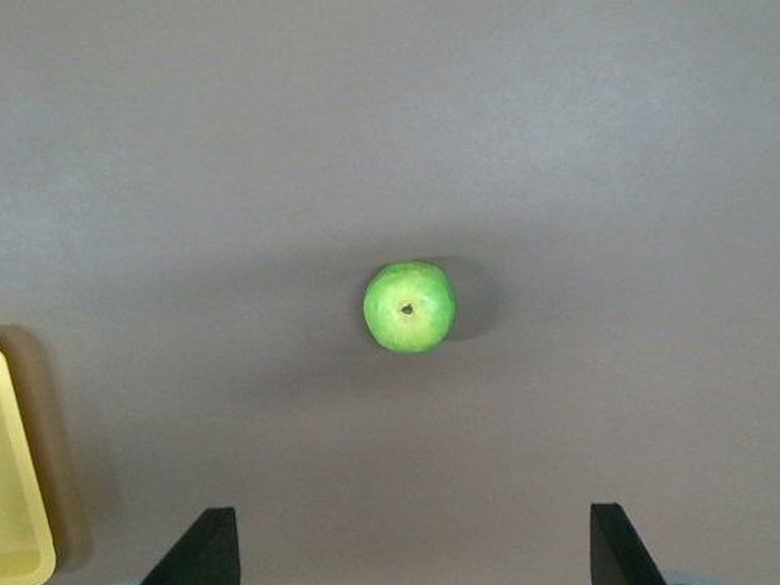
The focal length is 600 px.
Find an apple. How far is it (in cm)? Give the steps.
Location: (410, 304)
Edge pixels: (410, 260), (410, 352)
Span in the image = 352 - 260 = 92 px
Actual span ≈ 7.6 cm
Depth = focal length · actual span / span in the image = 600 · 7.6 / 92 = 49.6 cm
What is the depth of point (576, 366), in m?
0.55
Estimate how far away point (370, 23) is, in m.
0.50
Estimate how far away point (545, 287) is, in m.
0.54
